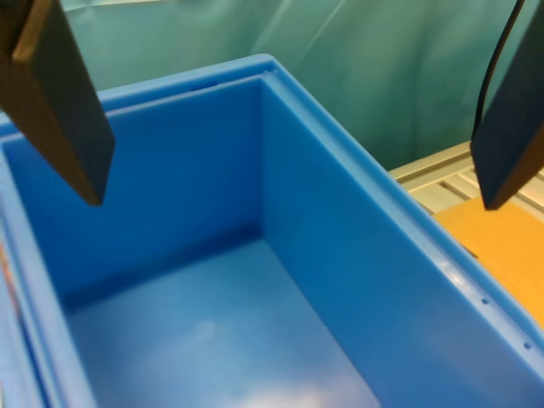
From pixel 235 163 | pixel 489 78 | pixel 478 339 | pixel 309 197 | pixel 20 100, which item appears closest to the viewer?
pixel 20 100

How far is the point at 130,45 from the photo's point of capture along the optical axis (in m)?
0.411

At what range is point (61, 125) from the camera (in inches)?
3.74

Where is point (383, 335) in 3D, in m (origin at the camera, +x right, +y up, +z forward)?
(0.053, -0.064, 0.255)

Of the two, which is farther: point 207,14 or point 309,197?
point 207,14

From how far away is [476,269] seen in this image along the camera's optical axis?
0.639 feet

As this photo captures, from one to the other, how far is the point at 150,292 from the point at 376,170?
0.548ft

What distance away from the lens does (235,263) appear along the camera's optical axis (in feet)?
1.123

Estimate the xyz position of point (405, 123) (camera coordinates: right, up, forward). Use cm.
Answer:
(15.2, 9.2, 61.2)

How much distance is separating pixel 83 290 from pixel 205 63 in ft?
0.737

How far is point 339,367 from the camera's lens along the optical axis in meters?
0.295

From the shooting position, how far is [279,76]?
277mm

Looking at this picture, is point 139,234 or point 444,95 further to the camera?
point 444,95

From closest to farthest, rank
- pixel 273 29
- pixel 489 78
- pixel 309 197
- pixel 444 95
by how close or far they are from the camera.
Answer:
pixel 309 197
pixel 273 29
pixel 489 78
pixel 444 95

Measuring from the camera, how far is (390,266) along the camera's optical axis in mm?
229

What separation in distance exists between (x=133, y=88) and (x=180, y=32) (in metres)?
0.192

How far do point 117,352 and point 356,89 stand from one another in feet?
1.209

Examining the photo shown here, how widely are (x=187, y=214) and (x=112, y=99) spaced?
0.323 ft

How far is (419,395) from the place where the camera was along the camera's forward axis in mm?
243

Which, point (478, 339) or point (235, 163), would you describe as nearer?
point (478, 339)

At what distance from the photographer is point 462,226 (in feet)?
1.363

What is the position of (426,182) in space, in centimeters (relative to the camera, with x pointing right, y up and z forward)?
(13.5, 1.8, 47.0)

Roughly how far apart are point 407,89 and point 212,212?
1.119ft
